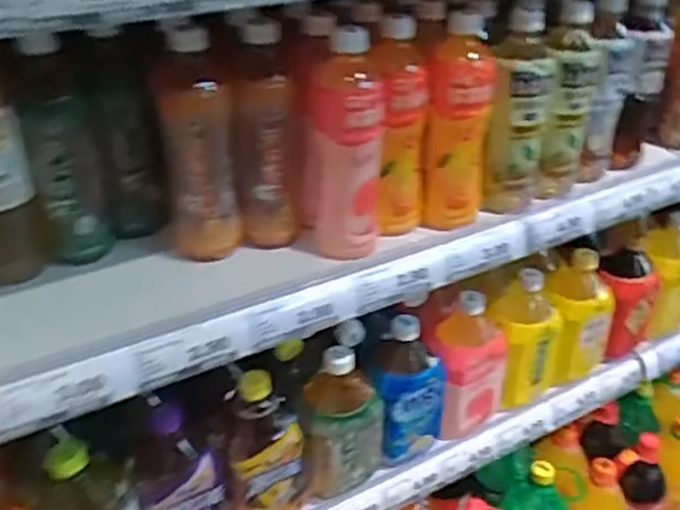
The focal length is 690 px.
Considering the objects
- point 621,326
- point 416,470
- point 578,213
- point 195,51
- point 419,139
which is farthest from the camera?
point 621,326

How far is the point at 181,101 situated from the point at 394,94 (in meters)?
0.19

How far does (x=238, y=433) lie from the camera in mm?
720

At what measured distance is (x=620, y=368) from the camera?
3.351 feet

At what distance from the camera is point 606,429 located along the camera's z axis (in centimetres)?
114.7

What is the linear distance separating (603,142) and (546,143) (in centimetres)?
10.5

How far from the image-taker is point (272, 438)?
0.73 m

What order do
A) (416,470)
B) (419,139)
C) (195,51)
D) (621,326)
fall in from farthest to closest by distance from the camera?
(621,326) > (416,470) > (419,139) > (195,51)

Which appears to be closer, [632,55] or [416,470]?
[632,55]

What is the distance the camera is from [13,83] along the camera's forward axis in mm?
562

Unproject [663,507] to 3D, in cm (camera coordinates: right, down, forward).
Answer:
(51.4, 40.2, 109.7)

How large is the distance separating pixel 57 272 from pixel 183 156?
172 mm

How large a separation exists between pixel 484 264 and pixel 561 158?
0.14m

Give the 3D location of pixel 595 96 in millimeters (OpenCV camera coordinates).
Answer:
(268, -166, 722)

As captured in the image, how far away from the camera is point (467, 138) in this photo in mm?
663

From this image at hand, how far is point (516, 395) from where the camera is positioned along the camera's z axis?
93.0 cm

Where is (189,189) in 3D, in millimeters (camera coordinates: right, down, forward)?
(-137, -59, 628)

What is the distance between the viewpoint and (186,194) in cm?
61.9

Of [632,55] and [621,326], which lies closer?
[632,55]

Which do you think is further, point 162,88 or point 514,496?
point 514,496

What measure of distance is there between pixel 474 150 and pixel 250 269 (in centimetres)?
24.7

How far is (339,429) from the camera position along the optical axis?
29.59 inches

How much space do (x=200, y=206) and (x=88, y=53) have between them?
15.8 centimetres
